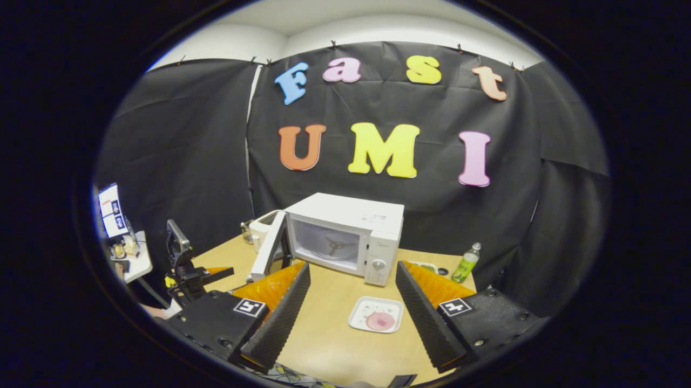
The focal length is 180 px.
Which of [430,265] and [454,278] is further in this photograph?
[430,265]

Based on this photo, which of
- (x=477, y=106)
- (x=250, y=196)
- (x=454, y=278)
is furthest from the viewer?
(x=250, y=196)

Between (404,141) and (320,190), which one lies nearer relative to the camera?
(404,141)

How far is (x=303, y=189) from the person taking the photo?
38.58 inches

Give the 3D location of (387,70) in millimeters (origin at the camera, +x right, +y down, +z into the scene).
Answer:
(213, -797, 675)

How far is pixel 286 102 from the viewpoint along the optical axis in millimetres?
841

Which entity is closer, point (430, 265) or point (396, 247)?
point (396, 247)

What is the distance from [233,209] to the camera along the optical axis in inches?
36.85

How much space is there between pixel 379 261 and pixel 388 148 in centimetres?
61.0

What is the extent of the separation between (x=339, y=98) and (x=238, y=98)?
66.3cm

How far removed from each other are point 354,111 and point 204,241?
1.359m

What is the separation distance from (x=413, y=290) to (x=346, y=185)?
83.9 centimetres

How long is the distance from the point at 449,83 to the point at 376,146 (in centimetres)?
59.3

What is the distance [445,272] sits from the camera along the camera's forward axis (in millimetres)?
568

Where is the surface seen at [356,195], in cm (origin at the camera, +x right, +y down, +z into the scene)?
(4.0, -1.8, 92.4)

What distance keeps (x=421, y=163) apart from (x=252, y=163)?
1.034 meters

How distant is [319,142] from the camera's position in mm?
873

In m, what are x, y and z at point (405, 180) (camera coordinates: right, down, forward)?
(0.285, -0.099, 0.818)

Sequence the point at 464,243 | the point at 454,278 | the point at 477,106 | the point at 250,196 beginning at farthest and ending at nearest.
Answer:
the point at 250,196
the point at 464,243
the point at 477,106
the point at 454,278

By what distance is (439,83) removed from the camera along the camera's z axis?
59.8 cm

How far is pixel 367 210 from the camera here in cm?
63.9

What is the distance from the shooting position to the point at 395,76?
2.209 ft

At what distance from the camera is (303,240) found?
2.295 ft
